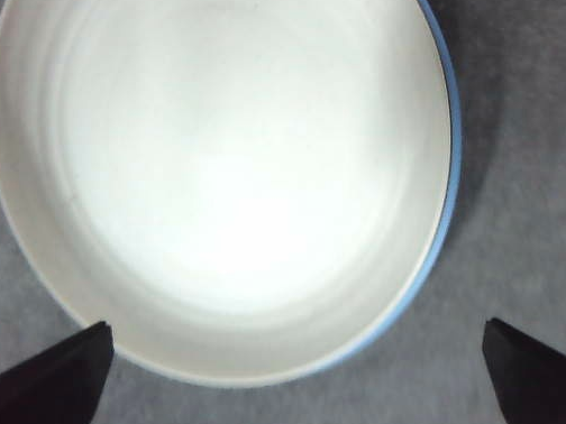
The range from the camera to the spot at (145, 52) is 0.239 m.
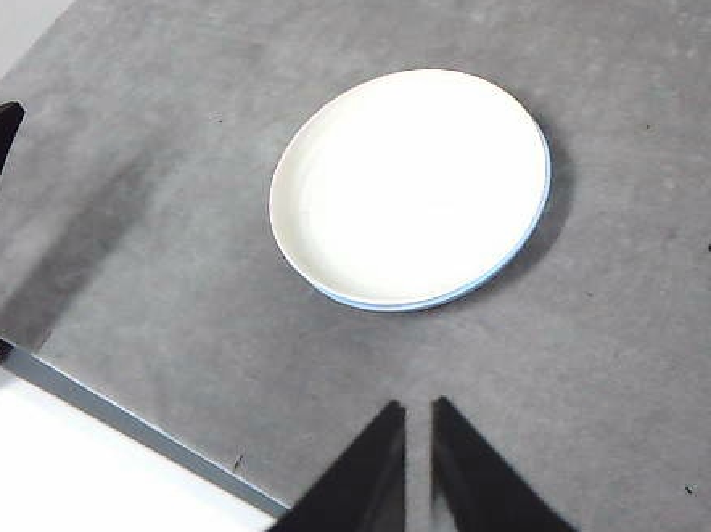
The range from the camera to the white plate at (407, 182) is 0.535 m.
